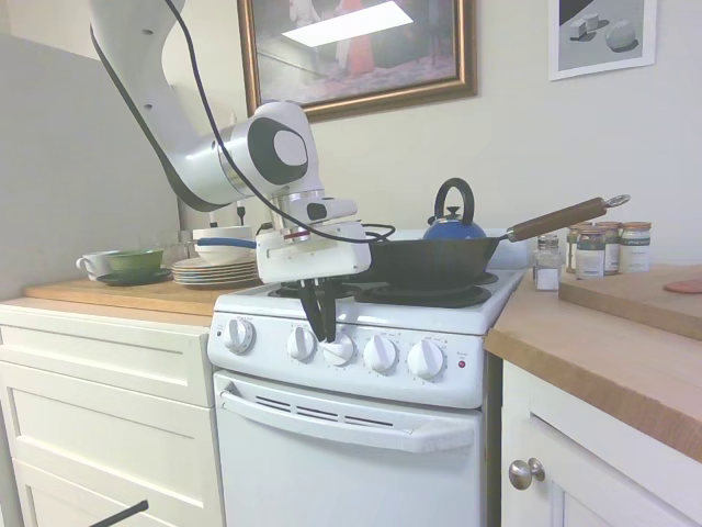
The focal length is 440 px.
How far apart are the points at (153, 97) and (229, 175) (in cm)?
12.5
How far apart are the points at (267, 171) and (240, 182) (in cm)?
3.9
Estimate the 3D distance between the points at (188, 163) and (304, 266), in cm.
21.1
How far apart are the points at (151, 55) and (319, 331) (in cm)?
41.7
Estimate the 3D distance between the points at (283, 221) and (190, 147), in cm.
15.3
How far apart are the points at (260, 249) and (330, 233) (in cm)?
14.6
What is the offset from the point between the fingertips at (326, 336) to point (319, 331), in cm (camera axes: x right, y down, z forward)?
-1.0, -0.9, -0.6
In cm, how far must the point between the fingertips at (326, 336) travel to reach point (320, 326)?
2.2
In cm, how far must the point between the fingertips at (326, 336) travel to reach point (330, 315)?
3.5
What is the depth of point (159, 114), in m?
0.53
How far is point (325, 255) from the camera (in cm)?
61.6
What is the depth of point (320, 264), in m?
0.62
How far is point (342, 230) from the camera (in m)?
0.58
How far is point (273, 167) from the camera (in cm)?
52.6
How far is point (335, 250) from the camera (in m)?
0.60
